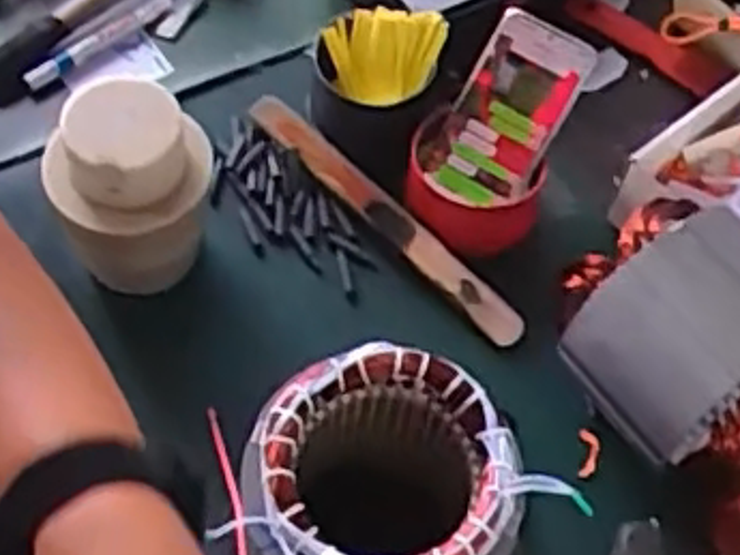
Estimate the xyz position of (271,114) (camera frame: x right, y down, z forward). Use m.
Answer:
(-0.081, -0.133, 0.969)

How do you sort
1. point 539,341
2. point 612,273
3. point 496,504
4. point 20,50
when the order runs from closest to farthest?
point 496,504 → point 612,273 → point 539,341 → point 20,50

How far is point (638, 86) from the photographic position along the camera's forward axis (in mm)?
1040

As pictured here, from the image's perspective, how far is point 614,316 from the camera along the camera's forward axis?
769mm

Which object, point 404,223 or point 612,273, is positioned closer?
point 612,273

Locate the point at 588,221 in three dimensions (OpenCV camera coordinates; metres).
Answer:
(0.178, -0.045, 0.966)

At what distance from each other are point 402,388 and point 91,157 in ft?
0.870

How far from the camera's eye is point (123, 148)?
790 mm

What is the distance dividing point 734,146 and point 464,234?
240mm

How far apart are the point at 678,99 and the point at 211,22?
0.416m

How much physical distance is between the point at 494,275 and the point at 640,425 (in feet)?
0.588

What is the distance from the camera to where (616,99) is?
104.8 centimetres

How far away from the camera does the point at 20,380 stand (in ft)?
1.180

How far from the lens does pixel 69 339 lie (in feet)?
1.263

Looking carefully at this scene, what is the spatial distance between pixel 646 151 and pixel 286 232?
0.285 m

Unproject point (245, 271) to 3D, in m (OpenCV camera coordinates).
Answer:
(-0.097, -0.005, 0.932)

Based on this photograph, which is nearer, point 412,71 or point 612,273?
point 612,273

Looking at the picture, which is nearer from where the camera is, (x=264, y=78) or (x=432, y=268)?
(x=432, y=268)

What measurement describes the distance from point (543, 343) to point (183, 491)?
1.864 feet

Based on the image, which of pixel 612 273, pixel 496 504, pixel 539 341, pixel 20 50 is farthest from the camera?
pixel 20 50

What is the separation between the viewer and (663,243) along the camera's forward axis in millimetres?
767

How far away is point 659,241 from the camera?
76.9 cm

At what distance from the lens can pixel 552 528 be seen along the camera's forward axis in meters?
0.826
